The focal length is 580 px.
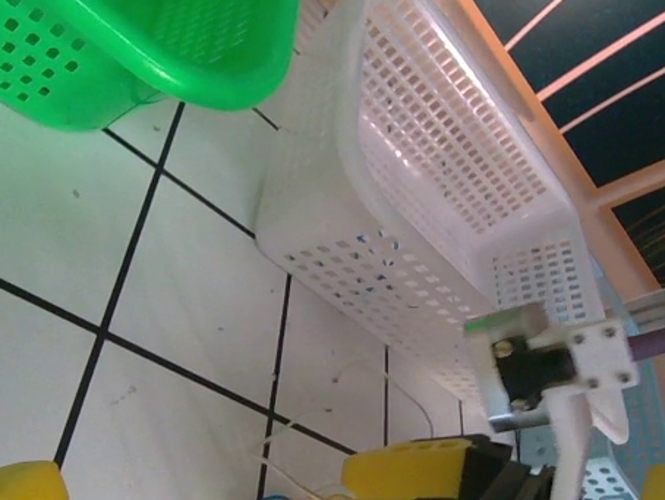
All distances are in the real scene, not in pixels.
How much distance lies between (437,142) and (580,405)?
371mm

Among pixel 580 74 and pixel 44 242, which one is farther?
pixel 580 74

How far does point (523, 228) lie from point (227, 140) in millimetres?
338

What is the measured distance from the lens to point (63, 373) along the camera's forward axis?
224 mm

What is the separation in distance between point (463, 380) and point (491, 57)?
1.096 feet

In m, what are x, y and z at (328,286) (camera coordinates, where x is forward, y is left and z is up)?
(0.346, 0.002, -0.022)

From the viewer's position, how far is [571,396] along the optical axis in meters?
0.177

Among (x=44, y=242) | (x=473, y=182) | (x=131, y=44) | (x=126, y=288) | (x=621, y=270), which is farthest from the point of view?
(x=621, y=270)

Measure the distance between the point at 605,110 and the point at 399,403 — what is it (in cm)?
41.5

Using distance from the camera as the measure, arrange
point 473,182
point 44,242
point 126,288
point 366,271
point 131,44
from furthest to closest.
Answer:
point 473,182, point 366,271, point 126,288, point 44,242, point 131,44

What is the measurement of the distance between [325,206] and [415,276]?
61mm

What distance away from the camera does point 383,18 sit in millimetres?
445

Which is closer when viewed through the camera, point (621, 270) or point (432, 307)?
point (432, 307)

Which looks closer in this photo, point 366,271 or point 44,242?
point 44,242

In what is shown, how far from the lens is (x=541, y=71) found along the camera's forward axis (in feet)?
1.920

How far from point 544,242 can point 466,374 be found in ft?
0.725

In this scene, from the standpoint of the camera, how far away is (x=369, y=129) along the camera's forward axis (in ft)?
1.645

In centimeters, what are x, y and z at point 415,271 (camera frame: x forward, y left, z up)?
(29.8, -4.3, -1.1)

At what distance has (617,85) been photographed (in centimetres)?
59.1

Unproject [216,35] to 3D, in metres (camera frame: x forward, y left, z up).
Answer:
(0.271, 0.053, 0.098)

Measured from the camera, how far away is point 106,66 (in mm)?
212

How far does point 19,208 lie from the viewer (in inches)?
9.36

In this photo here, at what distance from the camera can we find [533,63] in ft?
1.899
